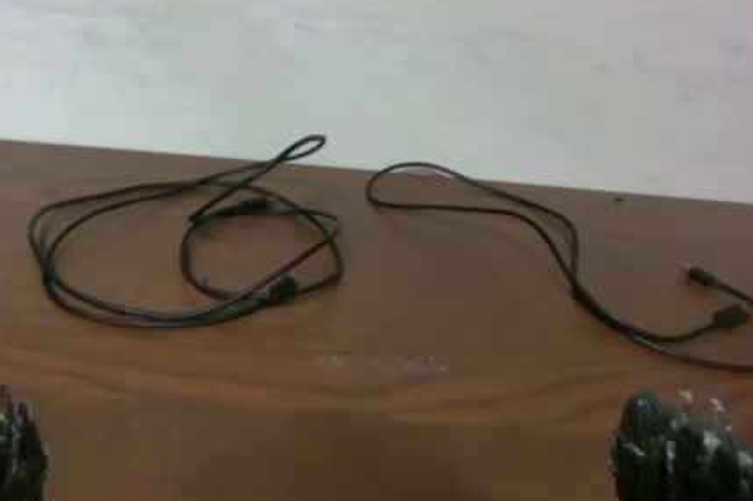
Input: Operator question: is the small black plug located at x=732, y=314 to the gripper's left in this view? Format: JSON
Output: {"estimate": false}
Input: Along the approach direction, how far is the small black plug located at x=732, y=314 past the fingertips? (in cm) Format: JSON
Output: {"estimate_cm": 28}
